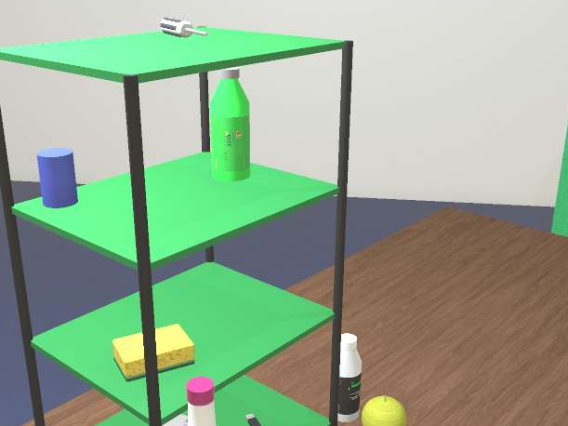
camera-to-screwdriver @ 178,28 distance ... 37.4 inches.
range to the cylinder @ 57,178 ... 35.4 inches.
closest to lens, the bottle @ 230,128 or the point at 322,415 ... The bottle @ 230,128.
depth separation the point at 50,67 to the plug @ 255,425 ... 14.3 inches.
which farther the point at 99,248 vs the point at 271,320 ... The point at 271,320.
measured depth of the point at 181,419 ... 43.5 inches.
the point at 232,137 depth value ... 39.4 inches.
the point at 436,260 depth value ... 69.9 inches.
